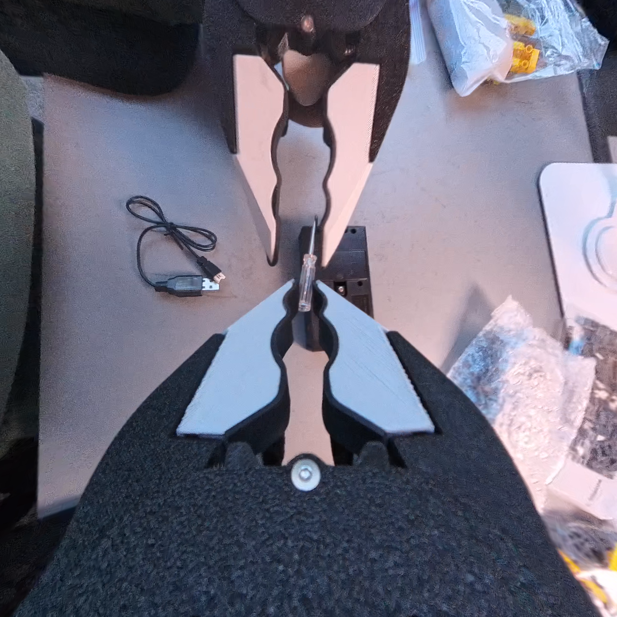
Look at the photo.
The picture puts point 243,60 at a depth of 123 millimeters.
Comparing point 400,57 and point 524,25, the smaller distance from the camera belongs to point 400,57.
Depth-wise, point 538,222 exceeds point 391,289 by 42 millimeters.
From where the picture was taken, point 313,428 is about 224 millimeters away.
